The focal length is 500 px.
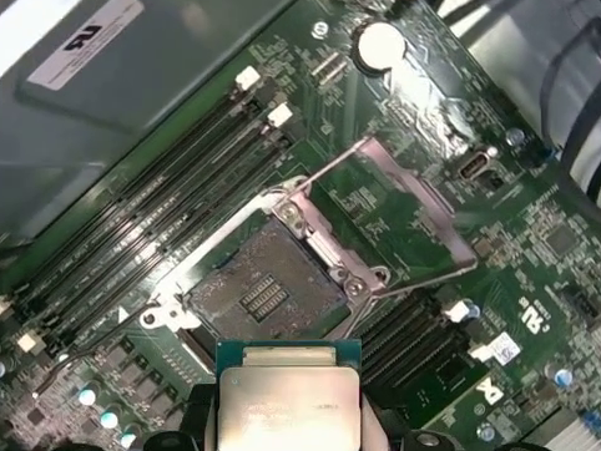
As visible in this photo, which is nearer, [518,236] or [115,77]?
[115,77]

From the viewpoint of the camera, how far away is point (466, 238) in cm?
23.8

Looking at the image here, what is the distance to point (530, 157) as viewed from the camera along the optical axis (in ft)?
0.77

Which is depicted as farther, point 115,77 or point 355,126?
point 355,126

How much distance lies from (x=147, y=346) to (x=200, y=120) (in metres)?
0.11

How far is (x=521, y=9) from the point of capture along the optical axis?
0.793 feet

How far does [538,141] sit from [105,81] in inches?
7.57

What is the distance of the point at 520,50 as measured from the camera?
0.24 meters

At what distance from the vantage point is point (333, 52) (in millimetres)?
223

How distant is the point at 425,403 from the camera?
22.1 cm

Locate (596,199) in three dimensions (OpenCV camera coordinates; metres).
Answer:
(0.139, -0.012, 0.243)

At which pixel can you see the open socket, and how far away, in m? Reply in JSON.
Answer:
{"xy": [269, 289], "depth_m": 0.229}

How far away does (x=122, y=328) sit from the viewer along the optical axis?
0.23 metres

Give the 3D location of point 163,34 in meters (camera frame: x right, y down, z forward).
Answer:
(-0.040, -0.057, 0.142)

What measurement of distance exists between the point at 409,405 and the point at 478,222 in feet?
0.29

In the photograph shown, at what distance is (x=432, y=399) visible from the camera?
0.22m

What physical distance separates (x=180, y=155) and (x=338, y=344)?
0.377 ft
